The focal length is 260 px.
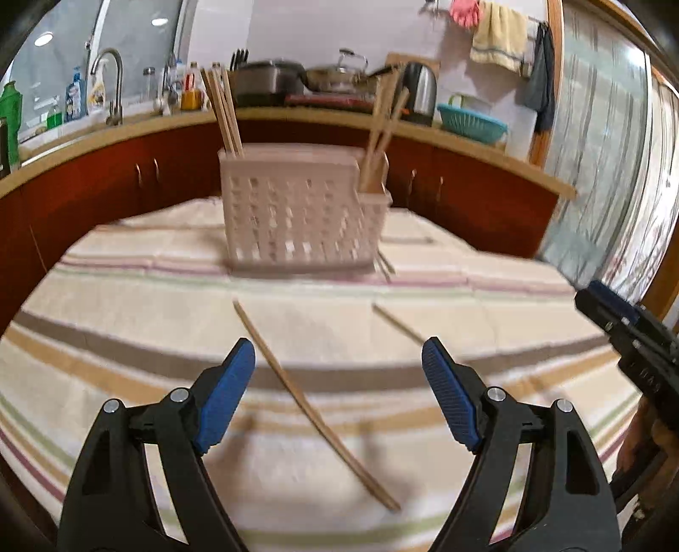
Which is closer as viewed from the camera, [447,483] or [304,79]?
[447,483]

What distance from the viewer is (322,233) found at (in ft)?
0.926

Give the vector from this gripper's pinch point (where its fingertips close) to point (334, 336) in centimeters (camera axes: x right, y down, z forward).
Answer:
(-0.5, 2.4, 11.7)

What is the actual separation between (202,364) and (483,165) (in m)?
0.696

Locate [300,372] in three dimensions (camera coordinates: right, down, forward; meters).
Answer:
(-0.033, 0.082, 0.209)

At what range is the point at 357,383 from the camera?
0.680ft

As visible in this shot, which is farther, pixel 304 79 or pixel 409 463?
pixel 304 79

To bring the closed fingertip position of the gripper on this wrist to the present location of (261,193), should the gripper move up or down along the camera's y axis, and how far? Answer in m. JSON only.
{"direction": "up", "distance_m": 0.114}

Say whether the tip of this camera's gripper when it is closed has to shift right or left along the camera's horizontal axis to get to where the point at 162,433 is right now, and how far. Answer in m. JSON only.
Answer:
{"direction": "left", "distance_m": 0.050}

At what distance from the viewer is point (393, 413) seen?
0.186m

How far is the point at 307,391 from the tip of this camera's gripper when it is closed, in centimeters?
9.1

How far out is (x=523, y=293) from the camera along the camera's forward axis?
1.147 feet

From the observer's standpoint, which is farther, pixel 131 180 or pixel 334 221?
pixel 131 180

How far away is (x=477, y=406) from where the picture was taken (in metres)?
0.067

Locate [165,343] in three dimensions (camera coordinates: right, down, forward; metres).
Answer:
(-0.166, 0.066, 0.204)

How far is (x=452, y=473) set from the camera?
0.142m

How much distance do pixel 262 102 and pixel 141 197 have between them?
23.93 inches

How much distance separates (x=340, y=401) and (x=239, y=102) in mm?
1162

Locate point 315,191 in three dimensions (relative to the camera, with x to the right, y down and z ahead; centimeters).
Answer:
(-2.3, -8.2, 24.7)

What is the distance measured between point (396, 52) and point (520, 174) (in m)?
0.881

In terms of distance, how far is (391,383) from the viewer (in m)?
0.211

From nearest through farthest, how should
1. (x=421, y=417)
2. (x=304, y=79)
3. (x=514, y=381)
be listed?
1. (x=421, y=417)
2. (x=514, y=381)
3. (x=304, y=79)

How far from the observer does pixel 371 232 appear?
0.297m

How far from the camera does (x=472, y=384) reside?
0.077 meters

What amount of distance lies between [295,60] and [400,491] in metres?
1.666

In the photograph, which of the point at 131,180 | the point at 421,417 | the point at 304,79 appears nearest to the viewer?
the point at 421,417

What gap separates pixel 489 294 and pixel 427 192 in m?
0.405
